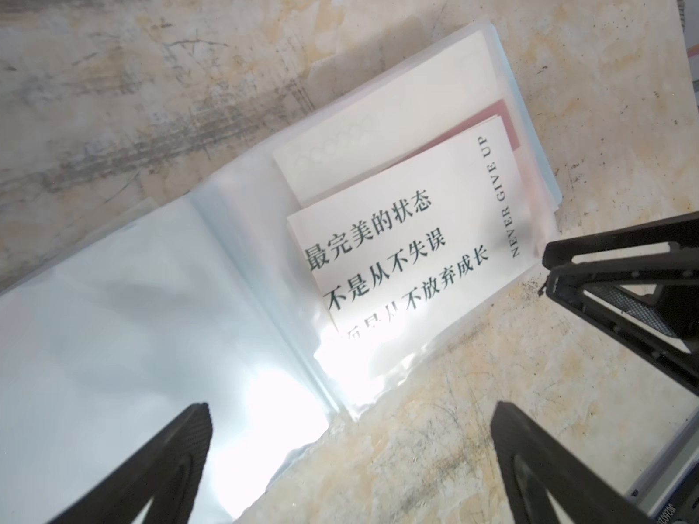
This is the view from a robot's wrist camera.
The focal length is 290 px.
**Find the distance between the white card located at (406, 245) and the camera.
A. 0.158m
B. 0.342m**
A

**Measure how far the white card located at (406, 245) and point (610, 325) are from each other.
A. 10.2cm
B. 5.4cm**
A

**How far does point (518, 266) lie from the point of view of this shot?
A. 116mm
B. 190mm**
B

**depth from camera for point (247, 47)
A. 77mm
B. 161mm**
B

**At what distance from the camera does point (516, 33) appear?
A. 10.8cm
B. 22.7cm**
B

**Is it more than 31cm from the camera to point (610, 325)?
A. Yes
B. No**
B

